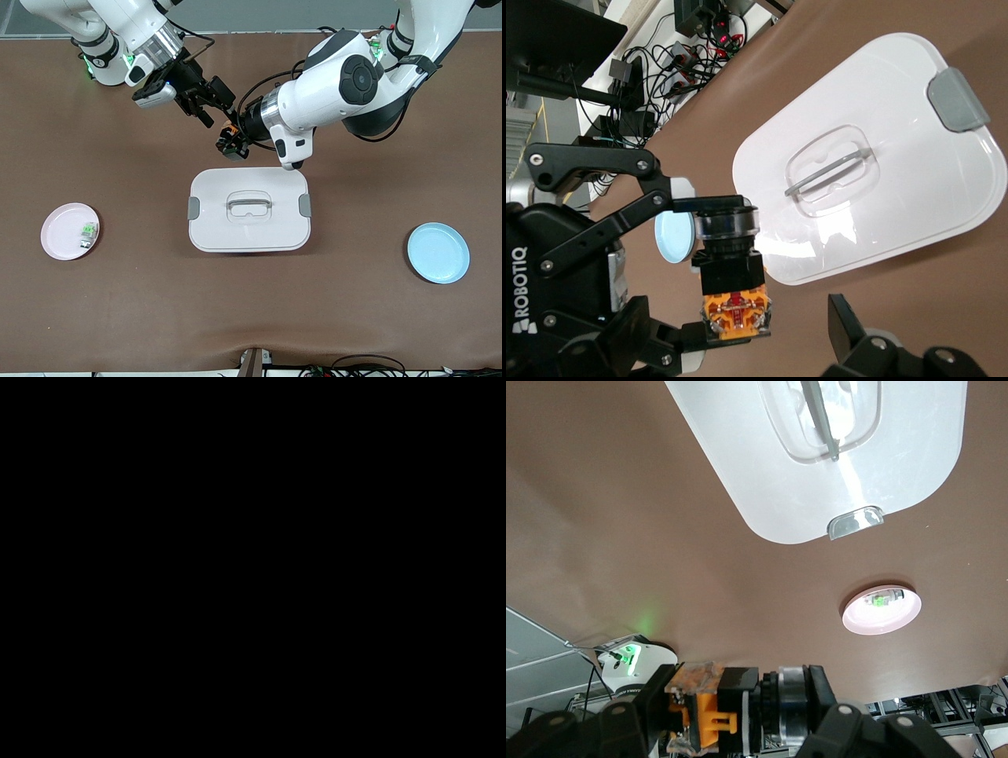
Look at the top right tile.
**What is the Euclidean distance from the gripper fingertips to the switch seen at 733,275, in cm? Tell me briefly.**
The gap between the jaw tips and the switch seen at 733,275 is about 2 cm.

